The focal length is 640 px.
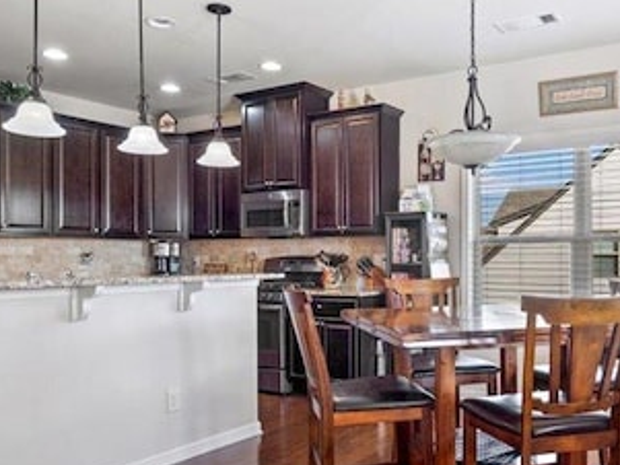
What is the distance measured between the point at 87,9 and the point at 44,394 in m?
2.33

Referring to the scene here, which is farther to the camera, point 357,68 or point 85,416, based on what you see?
point 357,68

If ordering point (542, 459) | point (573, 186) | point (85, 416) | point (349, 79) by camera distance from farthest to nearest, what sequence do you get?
point (349, 79)
point (573, 186)
point (85, 416)
point (542, 459)

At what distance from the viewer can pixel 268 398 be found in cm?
520

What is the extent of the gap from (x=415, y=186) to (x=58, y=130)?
2.90 meters

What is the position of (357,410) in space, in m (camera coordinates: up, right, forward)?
(-0.65, 0.18, 2.32)

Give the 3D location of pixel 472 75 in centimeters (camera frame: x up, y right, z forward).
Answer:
(78, 81, 308)

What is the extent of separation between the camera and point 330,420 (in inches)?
90.8

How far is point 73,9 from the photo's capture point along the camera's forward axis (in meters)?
4.06

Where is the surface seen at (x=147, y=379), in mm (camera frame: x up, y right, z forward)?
(-775, -835, 3466)

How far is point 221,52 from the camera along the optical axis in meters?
4.82

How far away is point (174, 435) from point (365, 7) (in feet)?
8.84

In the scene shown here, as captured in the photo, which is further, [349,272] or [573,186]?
[349,272]

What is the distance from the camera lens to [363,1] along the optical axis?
12.2 feet

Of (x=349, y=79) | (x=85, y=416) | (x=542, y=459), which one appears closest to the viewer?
(x=542, y=459)

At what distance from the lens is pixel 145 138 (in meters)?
3.49

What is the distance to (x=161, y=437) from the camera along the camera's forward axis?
3.52m

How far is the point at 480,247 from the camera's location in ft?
16.2

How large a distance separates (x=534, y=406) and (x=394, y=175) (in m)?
3.50

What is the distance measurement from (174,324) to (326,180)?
2228 millimetres

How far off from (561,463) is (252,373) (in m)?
2.14

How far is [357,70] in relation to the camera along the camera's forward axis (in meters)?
5.14

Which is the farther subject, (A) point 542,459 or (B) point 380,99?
(B) point 380,99
